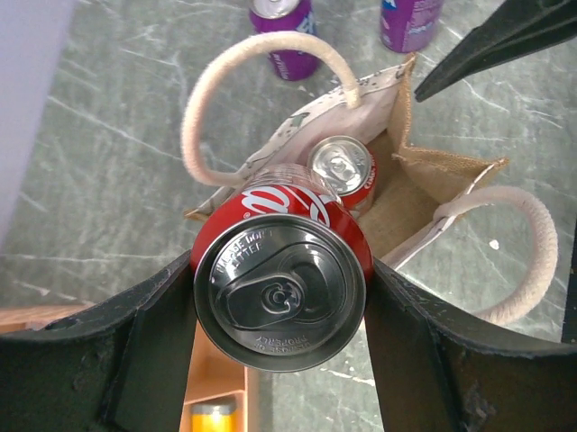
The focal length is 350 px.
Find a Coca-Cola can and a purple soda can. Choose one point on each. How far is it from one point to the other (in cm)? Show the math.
Coca-Cola can: at (281, 260), depth ≈ 10.8 cm
Purple soda can: at (407, 20), depth ≈ 36.2 cm
Gap across the image ≈ 25.3 cm
Depth gap = 36.2 − 10.8 = 25.4 cm
Distance = √(gap across the image² + depth gap²) = √(25.3² + 25.4²) = 35.9 cm
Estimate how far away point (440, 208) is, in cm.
25.3
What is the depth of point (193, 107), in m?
0.188
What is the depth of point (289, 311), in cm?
11.0
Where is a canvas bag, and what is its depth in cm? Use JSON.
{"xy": [421, 173], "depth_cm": 29.3}
